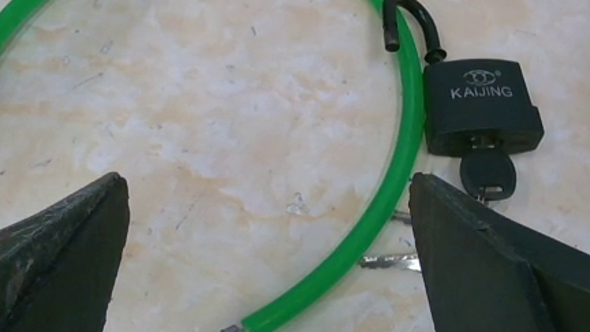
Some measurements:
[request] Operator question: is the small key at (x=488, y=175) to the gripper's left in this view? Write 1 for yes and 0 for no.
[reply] 0
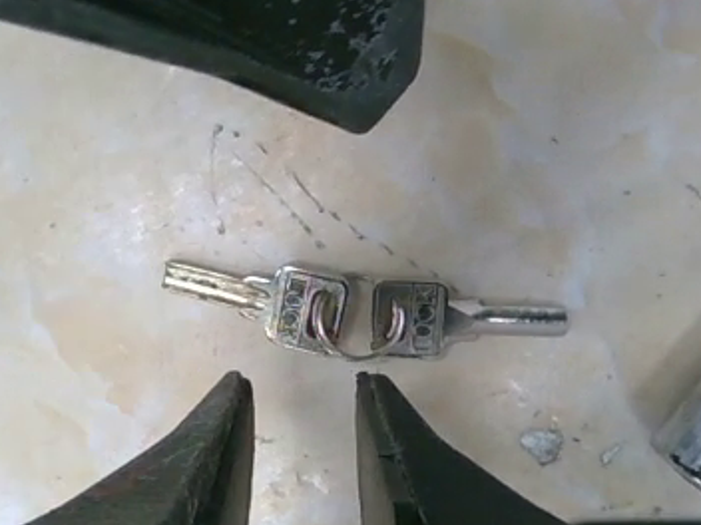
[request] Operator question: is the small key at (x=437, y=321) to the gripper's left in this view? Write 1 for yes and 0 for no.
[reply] 0
